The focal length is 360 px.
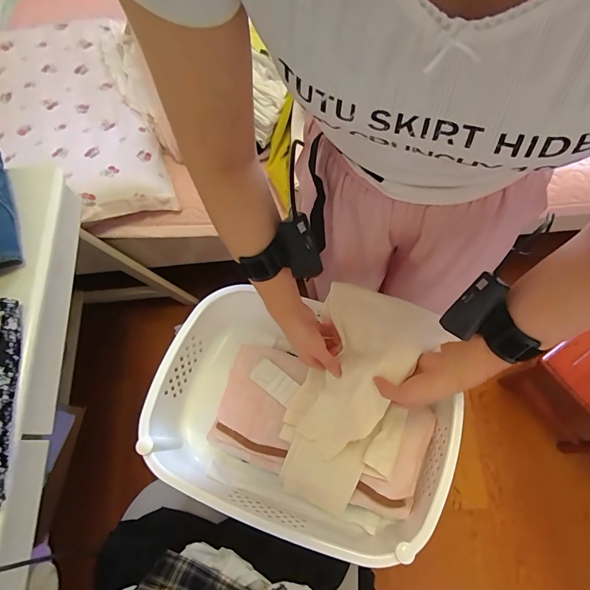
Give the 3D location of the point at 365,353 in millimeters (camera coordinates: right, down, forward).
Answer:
(98, 83, 492)

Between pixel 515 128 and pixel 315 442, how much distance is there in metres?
0.446

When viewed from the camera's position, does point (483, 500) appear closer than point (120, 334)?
Yes

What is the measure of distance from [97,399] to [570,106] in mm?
1273

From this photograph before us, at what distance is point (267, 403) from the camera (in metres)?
0.587

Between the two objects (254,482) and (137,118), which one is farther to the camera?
(137,118)

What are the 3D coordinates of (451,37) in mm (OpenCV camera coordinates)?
(79, -127, 190)

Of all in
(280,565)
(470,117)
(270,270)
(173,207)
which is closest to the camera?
(470,117)

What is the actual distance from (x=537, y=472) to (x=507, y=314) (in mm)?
970

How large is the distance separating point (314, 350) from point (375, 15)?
1.207ft

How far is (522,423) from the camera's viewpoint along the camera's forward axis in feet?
3.488

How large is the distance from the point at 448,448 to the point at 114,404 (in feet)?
3.524

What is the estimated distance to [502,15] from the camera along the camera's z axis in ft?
0.580

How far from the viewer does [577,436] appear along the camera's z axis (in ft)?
3.215

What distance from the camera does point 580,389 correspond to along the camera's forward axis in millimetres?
856

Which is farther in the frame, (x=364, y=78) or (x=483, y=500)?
(x=483, y=500)

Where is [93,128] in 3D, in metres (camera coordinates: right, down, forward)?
(-0.487, -0.397, 0.954)

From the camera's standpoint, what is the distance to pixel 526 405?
1.068 m

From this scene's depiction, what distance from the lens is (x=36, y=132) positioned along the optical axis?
0.940 meters

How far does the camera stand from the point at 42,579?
526 millimetres

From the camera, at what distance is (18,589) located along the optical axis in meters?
0.486

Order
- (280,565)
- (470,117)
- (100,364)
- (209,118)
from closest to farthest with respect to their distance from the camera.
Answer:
1. (470,117)
2. (209,118)
3. (280,565)
4. (100,364)

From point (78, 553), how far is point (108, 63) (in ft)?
4.426
